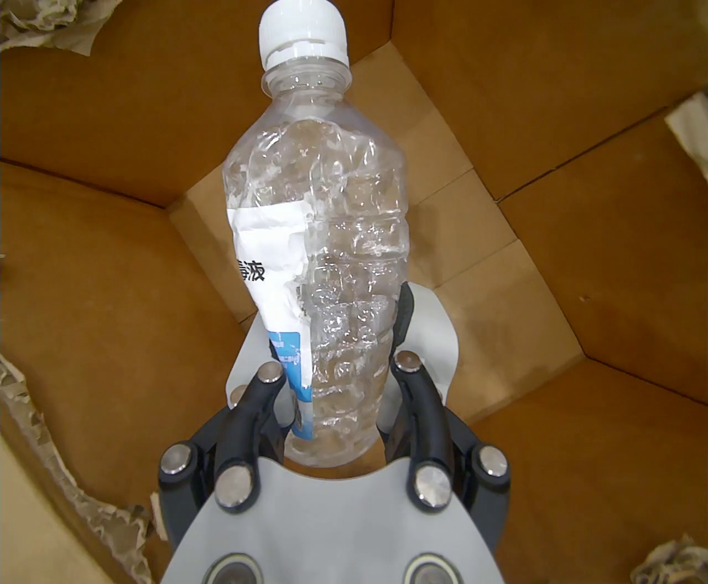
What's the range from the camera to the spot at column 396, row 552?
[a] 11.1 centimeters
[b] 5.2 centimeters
[b] 5.2 centimeters

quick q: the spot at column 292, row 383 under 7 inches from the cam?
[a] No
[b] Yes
[b] Yes

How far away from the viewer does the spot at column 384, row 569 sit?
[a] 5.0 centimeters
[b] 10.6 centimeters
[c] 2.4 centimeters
[a] 5.0 centimeters

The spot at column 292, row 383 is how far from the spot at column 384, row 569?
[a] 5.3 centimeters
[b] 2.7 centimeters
[a] 5.3 centimeters

